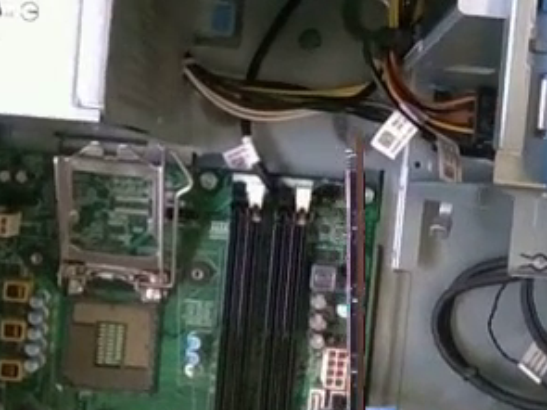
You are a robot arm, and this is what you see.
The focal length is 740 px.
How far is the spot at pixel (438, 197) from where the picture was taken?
29.9 centimetres.
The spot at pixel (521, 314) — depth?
35.3 centimetres.
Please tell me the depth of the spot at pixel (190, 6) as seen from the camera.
32.7 centimetres.
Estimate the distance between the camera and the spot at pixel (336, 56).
34.7 centimetres.
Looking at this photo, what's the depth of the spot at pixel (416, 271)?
35.4 centimetres.
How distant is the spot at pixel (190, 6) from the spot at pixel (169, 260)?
11.4 centimetres.
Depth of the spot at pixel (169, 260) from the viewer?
33.8 centimetres.
